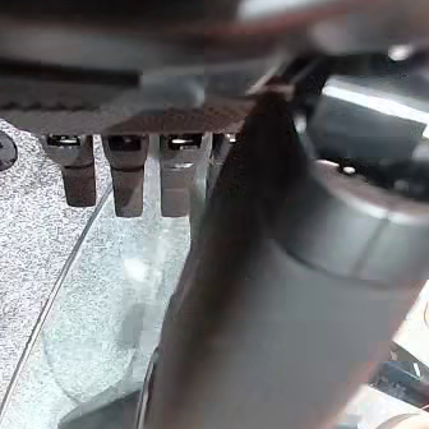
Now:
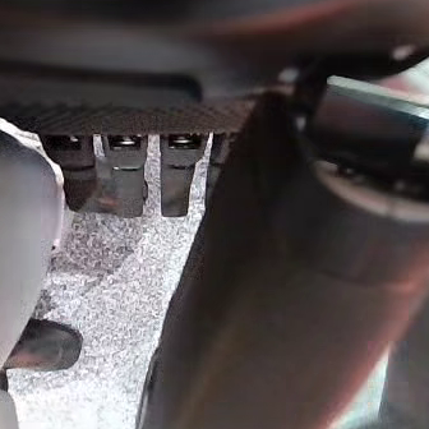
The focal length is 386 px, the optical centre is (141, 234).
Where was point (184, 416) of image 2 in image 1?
on the gripper
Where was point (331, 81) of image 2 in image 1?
on the gripper
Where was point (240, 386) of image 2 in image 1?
on the gripper
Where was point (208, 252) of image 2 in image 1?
on the gripper
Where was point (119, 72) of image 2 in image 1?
on the gripper
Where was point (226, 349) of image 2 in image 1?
on the gripper
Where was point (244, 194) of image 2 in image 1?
on the gripper
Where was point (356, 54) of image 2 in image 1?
on the gripper
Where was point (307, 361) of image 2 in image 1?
on the gripper
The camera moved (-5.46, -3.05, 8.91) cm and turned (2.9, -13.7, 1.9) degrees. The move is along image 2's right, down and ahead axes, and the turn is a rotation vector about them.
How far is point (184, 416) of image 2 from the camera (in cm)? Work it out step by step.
Match in image 1: it moves with the camera, so can't triangulate
Depth by eye: about 7.5 cm
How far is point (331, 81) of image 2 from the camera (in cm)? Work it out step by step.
Match in image 1: it moves with the camera, so can't triangulate
Depth by eye: about 5.0 cm
